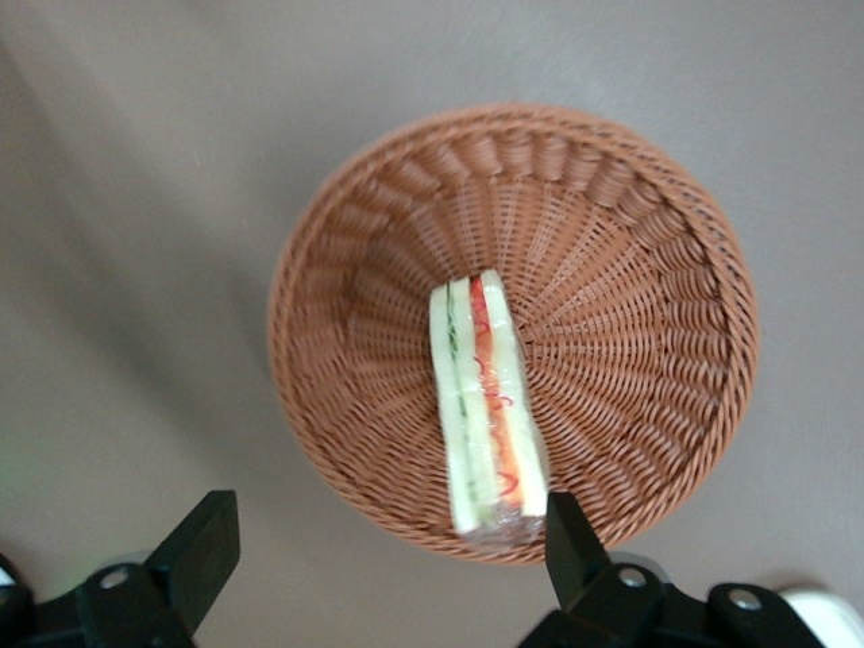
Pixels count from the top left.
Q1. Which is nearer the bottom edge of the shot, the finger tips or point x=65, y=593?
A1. point x=65, y=593

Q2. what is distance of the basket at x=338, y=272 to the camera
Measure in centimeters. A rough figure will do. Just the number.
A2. 35

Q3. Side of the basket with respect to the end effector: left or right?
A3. left

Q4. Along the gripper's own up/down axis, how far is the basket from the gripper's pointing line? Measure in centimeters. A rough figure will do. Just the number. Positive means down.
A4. -6

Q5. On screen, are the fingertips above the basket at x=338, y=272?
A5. no

